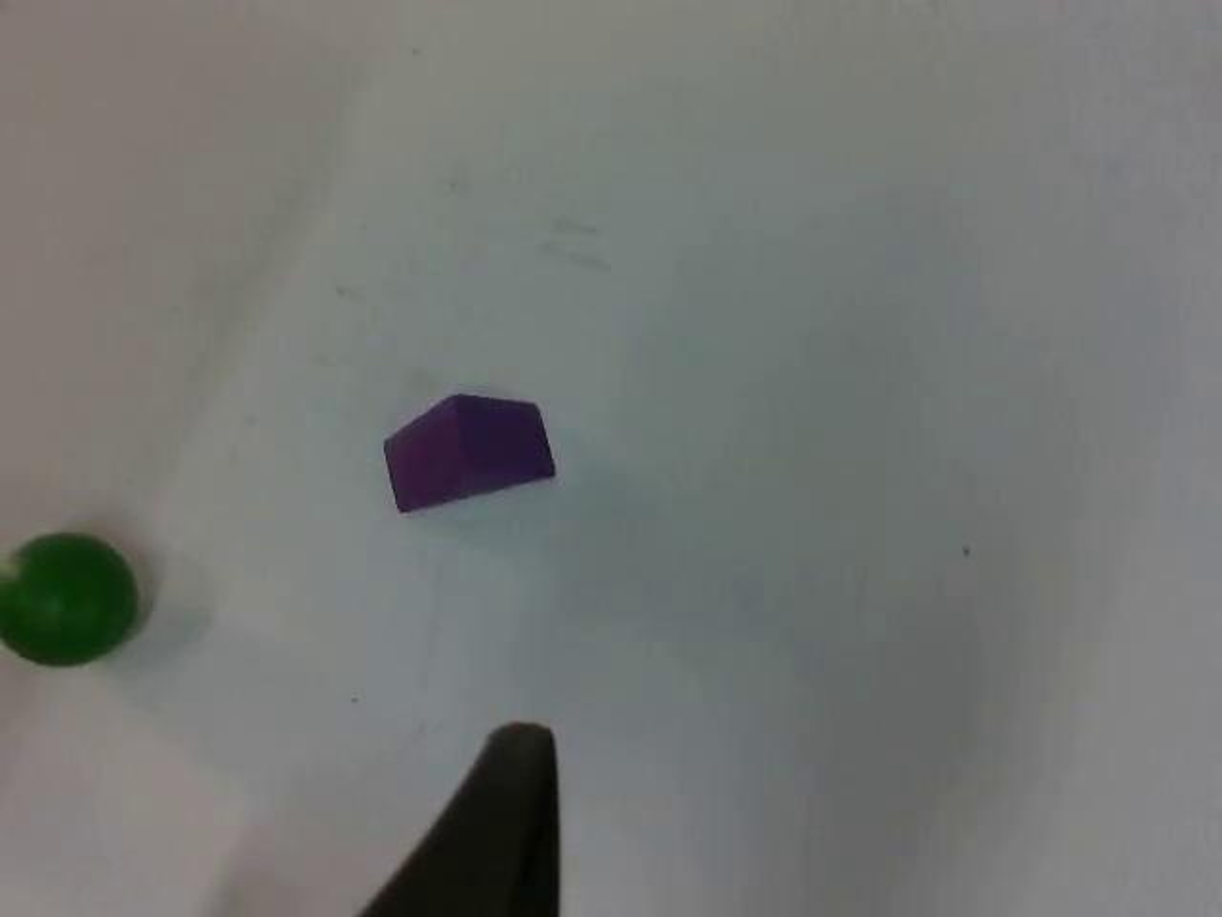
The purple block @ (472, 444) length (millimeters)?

57 mm

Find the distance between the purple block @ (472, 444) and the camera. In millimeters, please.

400 mm

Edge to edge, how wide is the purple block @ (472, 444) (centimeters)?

3.5 cm

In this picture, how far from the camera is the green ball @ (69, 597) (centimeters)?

36.8 cm

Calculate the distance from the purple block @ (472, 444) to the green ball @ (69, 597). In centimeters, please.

13.5 cm

